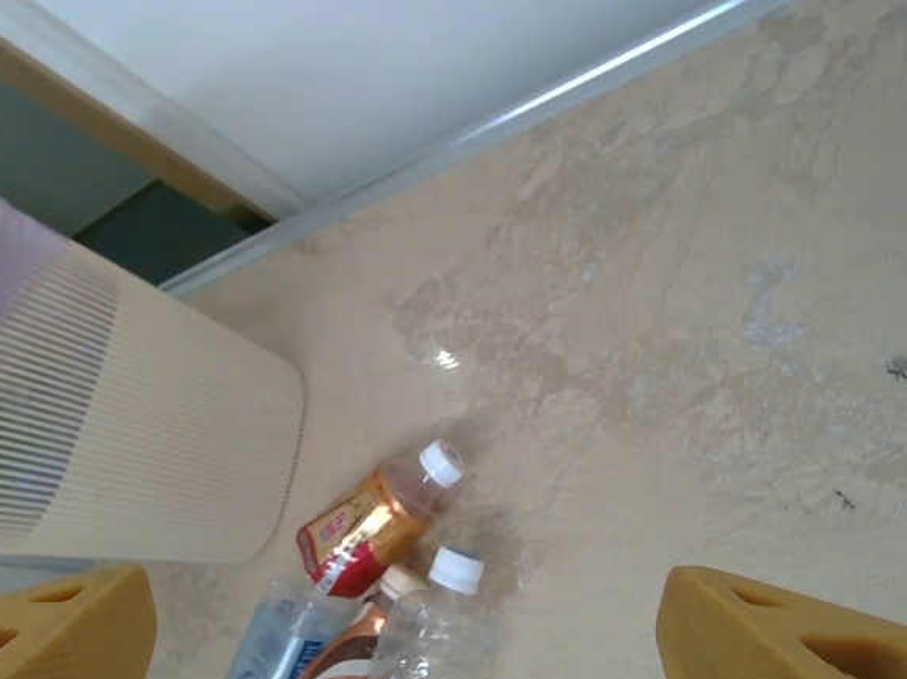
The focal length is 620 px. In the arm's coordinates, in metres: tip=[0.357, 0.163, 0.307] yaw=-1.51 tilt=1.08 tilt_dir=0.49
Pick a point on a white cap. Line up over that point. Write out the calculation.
White cap: pixel (455, 571)
Spot straight below the gripper: (776, 655)
Gap right in the image ≈ -0.155 m
Gap up in the image ≈ 0.048 m
Image right, in the arm's axes = (cos(yaw), sin(yaw)) = (cos(-1.51), sin(-1.51)) = (0.061, -0.998)
Image up, in the arm's axes = (-sin(yaw), cos(yaw)) = (0.998, 0.061)
Move = gap right * image right + gap up * image up = -0.155 * (0.061, -0.998) + 0.048 * (0.998, 0.061) = (0.038, 0.158) m
New position = tip + move = (0.357, 0.163) + (0.038, 0.158) = (0.395, 0.321) m
Length of the move = sqrt(0.038^2 + 0.158^2) = 0.163 m
Lined up before the move (within 0.02 m)? 0.163 >= 0.02, so no
